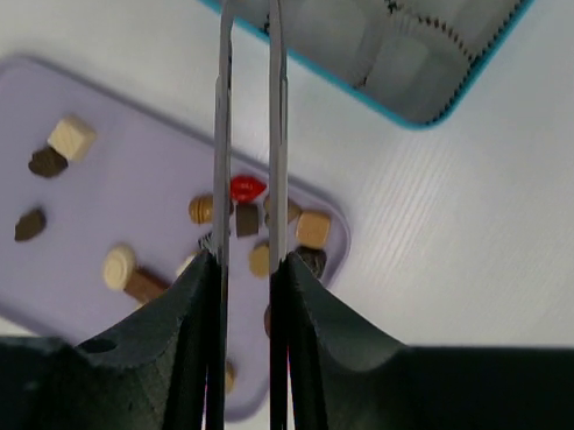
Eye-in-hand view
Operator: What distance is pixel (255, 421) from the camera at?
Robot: 16.1 inches
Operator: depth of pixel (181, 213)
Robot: 13.9 inches
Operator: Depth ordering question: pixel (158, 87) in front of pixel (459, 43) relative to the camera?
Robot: no
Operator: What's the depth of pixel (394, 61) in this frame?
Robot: 12.3 inches
